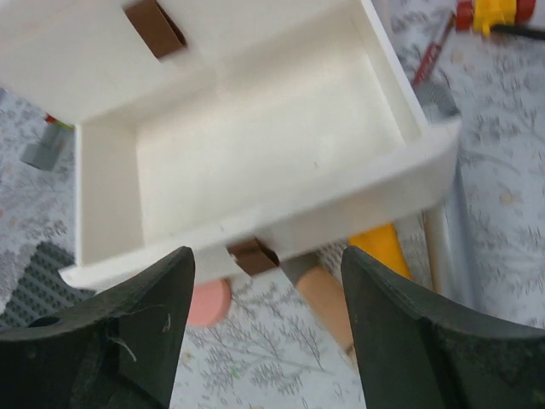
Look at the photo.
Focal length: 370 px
Query: If a hook dragged the grey studded baseplate @ (x=43, y=296) horizontally until it reached the nearer side edge of the picture, would it move right or left?
Result: Left.
Query: If the wrist camera were remounted upside down, on which side of the gripper would the grey studded baseplate @ (x=43, y=296) show up in its photos, left or right?
Result: Right.
